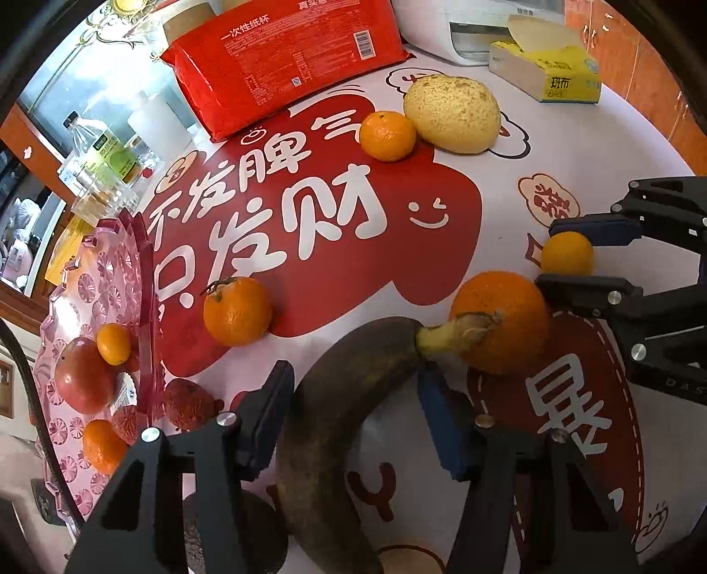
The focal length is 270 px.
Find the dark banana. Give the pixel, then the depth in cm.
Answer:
[335,424], 9.9 cm

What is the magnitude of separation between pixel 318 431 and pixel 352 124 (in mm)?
246

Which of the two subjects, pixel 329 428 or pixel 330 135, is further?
pixel 330 135

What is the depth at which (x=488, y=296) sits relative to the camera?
0.097 meters

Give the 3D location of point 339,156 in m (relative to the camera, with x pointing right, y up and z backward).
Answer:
(-0.010, 0.117, -0.199)

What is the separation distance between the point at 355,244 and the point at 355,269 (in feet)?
0.056

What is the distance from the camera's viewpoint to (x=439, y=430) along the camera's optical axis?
84mm

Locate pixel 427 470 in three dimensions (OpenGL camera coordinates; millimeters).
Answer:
(36, -81, -107)

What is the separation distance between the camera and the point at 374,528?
0.325 ft

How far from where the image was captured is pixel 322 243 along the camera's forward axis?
0.168 meters

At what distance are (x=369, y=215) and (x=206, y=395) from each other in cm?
15.1

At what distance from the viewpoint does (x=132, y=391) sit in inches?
6.16

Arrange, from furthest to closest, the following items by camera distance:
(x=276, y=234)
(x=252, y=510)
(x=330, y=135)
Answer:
(x=330, y=135), (x=276, y=234), (x=252, y=510)

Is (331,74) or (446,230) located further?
(331,74)

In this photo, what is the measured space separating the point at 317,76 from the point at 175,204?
8.68 inches

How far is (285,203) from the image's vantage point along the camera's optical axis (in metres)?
0.191

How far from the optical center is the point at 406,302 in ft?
0.463

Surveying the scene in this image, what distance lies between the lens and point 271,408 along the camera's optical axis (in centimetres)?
8.6
